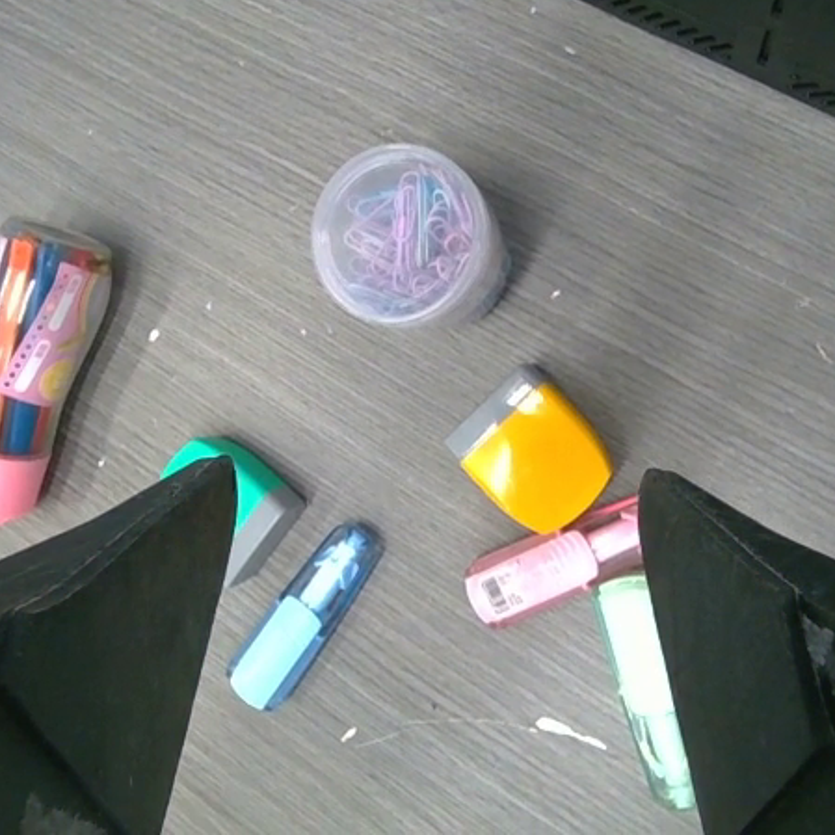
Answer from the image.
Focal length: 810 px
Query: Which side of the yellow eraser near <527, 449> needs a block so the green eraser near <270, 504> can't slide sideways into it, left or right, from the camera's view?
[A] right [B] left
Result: B
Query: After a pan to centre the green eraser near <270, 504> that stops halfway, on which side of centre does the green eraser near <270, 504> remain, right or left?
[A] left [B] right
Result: A
